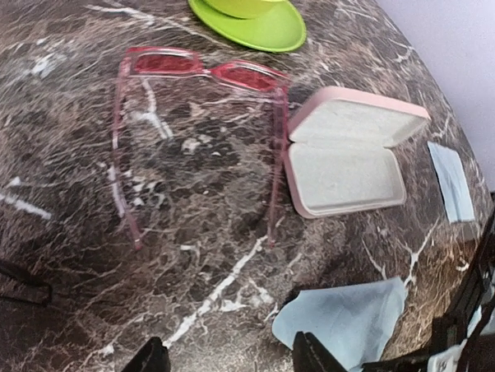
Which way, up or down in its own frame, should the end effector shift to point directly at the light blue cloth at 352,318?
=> It's down in the gripper's frame.
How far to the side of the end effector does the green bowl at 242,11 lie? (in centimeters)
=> It's 1.5 centimeters to the right.
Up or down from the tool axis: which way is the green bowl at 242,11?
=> You'd move up.
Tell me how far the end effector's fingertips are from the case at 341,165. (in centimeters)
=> About 23.7 centimeters from the case at 341,165.
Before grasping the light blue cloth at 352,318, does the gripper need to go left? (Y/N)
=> N
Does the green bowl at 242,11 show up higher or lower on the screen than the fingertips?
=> The green bowl at 242,11 is higher in the image.
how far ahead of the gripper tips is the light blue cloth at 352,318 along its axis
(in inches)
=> Approximately 4.0 inches.
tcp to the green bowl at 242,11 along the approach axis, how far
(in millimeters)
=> 258 millimeters or so.
